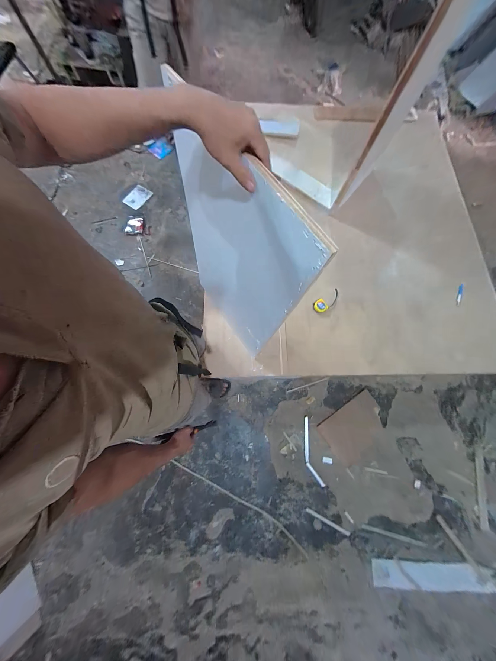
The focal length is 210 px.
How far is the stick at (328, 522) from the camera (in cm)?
122.7
